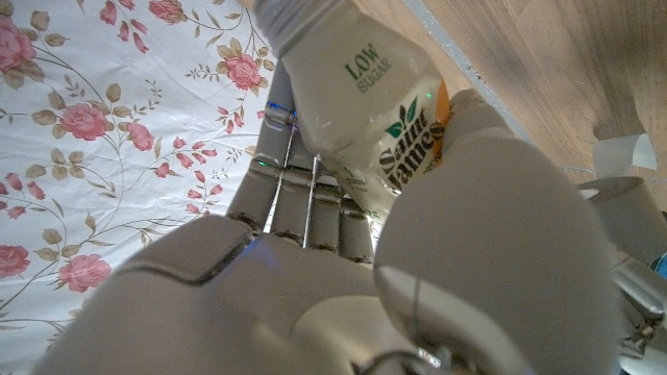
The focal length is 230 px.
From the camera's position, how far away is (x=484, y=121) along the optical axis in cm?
8.3

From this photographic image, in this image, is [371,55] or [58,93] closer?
[371,55]

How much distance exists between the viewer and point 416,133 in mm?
90

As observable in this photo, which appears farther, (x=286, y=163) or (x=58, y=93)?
(x=58, y=93)

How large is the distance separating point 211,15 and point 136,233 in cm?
36.4

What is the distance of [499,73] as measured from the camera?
0.292 meters

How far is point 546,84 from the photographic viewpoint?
0.911ft

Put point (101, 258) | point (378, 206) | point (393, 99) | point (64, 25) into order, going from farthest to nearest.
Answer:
point (101, 258) > point (64, 25) > point (378, 206) > point (393, 99)

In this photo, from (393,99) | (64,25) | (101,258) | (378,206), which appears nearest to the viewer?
(393,99)

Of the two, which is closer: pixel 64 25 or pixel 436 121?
pixel 436 121

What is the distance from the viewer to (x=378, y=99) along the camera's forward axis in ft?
0.282

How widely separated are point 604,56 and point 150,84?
563 mm

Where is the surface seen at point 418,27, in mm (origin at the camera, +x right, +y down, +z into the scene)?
(106, -182, 274)

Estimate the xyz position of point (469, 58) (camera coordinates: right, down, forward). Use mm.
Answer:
(175, -155, 288)

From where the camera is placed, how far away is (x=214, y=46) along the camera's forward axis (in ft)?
1.274

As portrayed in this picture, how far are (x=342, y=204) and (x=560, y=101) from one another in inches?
14.09

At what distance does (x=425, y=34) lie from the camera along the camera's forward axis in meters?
0.278

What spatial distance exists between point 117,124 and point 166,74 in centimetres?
10.3

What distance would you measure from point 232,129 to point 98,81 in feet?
0.611

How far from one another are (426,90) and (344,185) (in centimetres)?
4.9

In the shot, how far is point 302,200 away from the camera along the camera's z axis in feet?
0.355

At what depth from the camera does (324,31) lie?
89 millimetres

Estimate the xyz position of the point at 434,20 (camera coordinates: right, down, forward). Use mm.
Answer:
(116, -177, 255)
